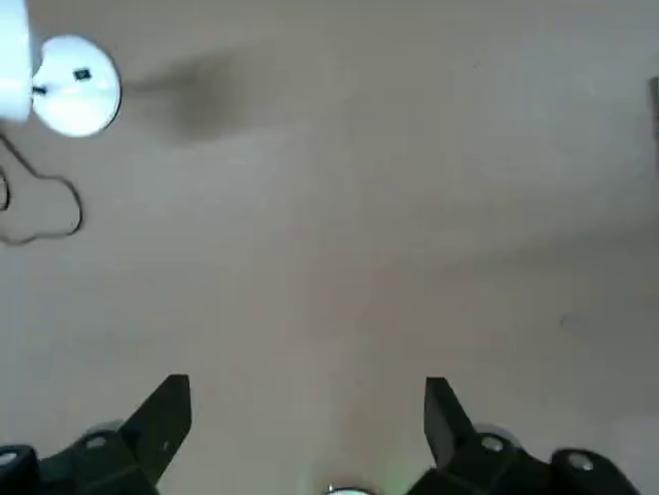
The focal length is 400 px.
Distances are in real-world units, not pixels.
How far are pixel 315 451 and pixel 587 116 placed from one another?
0.67 metres

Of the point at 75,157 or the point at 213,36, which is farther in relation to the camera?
the point at 75,157

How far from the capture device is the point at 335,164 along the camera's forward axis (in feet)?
1.94

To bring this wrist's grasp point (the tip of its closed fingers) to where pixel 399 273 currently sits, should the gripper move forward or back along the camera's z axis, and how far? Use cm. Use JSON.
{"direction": "forward", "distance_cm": 45.9}

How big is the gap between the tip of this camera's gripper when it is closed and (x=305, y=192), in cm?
46.8

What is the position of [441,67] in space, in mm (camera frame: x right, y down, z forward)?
(153, -259, 554)

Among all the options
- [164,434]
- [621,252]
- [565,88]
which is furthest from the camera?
[621,252]

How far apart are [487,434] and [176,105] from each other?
61.9 cm

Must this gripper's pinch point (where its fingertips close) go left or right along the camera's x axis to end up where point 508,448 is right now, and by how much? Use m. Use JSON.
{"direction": "right", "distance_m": 0.050}

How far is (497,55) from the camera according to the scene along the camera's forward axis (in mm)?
545

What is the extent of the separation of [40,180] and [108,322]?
24.9 centimetres

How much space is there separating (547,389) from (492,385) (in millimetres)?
86

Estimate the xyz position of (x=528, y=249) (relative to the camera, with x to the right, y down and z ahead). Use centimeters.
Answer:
(29.3, -0.6, 59.0)

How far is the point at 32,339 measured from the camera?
0.68 meters

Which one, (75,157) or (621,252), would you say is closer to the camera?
(621,252)

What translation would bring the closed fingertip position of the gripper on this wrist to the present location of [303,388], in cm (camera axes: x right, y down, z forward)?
(-3.8, 17.4, 50.8)

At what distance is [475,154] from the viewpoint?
22.49 inches

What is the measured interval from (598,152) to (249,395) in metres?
0.65

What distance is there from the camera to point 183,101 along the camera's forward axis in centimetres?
58.9

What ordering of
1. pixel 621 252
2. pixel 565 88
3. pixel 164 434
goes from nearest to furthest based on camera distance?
pixel 164 434
pixel 565 88
pixel 621 252

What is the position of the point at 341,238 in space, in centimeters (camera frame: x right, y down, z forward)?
(1.5, -2.2, 61.1)

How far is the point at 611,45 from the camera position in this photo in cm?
53.1

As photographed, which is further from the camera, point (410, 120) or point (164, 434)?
point (410, 120)

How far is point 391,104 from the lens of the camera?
568 mm

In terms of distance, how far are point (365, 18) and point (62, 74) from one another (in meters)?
0.43

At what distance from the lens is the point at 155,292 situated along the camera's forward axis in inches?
25.61

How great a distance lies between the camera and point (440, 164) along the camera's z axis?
579 mm
